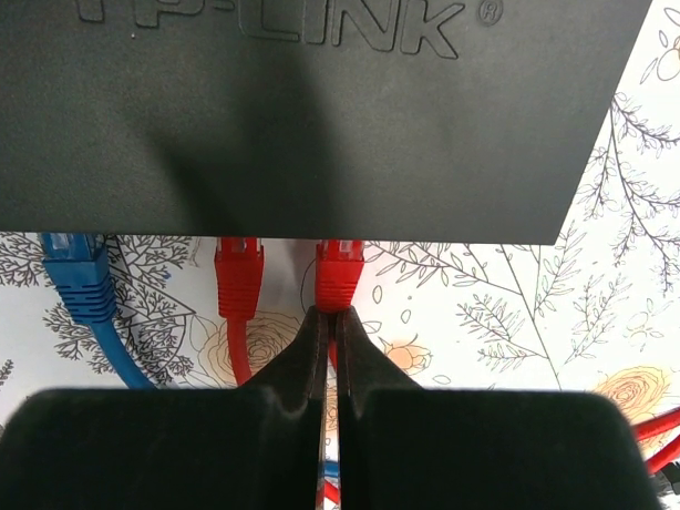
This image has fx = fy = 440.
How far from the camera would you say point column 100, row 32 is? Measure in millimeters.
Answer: 81 millimeters
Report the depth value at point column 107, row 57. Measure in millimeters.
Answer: 83 millimeters
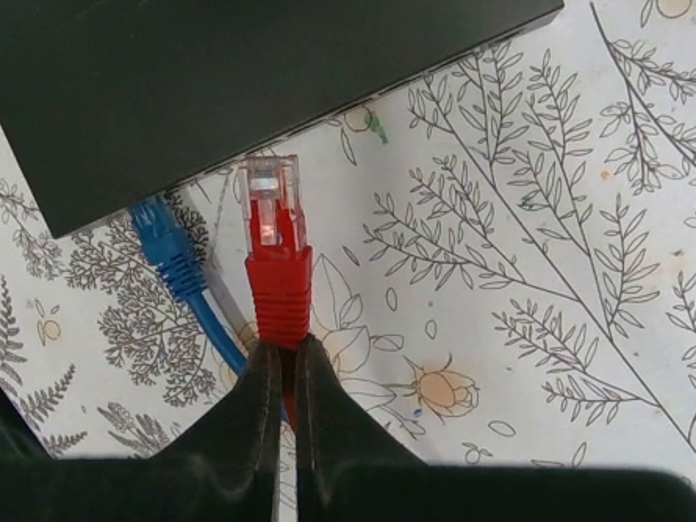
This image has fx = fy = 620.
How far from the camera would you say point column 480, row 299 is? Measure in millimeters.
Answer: 192 millimeters
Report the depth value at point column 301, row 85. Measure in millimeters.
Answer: 163 millimeters
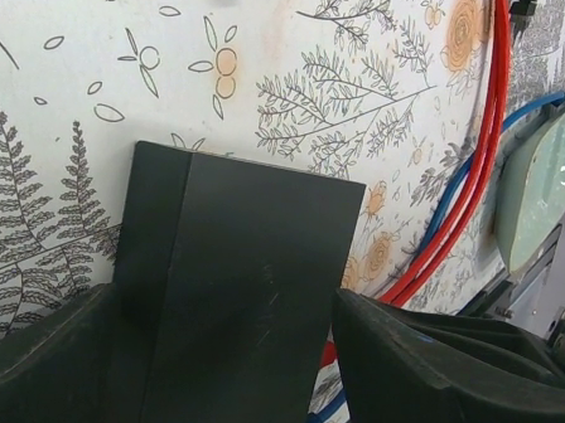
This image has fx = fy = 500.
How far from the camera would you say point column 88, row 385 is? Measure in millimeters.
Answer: 113 millimeters
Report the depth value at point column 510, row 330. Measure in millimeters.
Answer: 244 millimeters
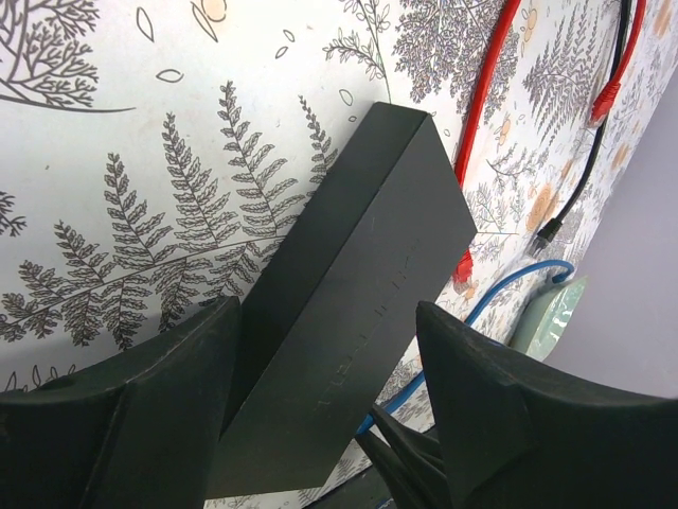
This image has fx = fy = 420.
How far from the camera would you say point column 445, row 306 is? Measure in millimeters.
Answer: 310 millimeters
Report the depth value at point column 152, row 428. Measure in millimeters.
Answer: 77 millimeters
